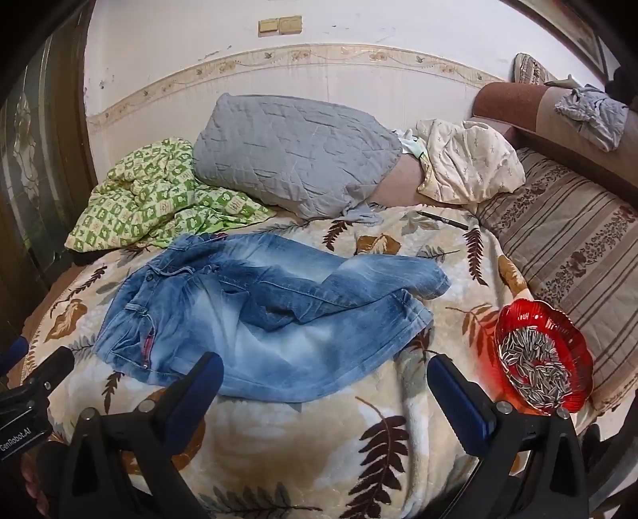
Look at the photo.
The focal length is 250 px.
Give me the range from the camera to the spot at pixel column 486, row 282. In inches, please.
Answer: 16.1
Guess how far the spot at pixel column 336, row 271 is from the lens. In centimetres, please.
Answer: 34.6
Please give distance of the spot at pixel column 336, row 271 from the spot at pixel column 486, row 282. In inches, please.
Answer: 12.3
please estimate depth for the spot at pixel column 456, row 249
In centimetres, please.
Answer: 49.3
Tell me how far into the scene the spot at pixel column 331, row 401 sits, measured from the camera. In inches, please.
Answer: 10.0
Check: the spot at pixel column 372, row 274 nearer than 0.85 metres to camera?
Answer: Yes
